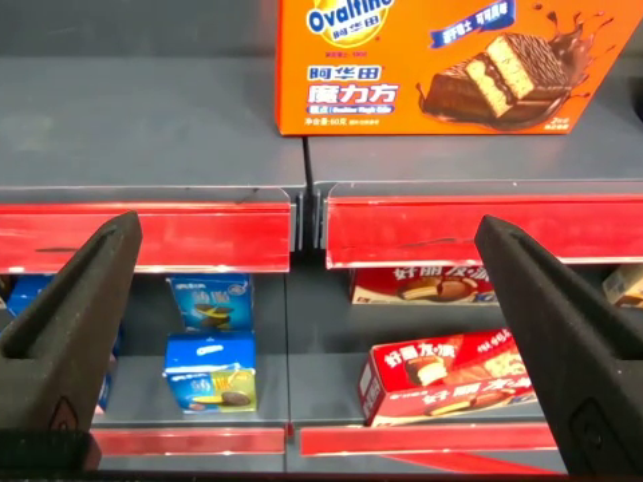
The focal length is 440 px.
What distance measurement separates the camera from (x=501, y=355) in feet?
1.708

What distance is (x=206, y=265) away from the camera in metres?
0.235

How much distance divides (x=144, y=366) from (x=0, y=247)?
1.266ft

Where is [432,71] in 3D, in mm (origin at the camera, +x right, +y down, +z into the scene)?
(56, -87, 231)

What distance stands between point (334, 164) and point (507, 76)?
3.93 inches

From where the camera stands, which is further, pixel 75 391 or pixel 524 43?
pixel 524 43

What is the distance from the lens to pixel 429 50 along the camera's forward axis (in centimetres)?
22.2

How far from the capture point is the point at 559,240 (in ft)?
0.814

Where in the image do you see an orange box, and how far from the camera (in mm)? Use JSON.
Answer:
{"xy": [442, 60], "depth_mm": 227}

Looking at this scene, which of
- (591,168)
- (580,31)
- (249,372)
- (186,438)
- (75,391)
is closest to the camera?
(75,391)

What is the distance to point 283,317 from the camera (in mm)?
637

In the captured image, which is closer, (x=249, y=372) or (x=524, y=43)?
(x=524, y=43)

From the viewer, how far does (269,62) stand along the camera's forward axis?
0.313m

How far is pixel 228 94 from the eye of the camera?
11.12 inches

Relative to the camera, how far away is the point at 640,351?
0.277 ft

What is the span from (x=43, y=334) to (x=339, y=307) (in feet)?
1.926

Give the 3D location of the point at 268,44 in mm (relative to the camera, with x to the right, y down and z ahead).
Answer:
(-40, -148, 325)

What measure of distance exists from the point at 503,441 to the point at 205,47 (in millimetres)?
586
